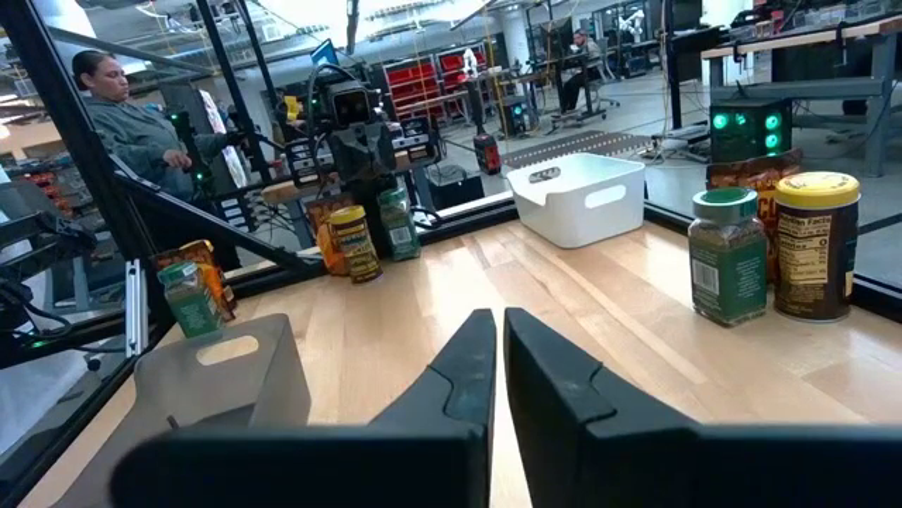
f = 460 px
> Compute the position of the lid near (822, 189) relative to the camera in inches. Axis convention: x right, y down, z forward.
(10.5, -1.7, 12.8)
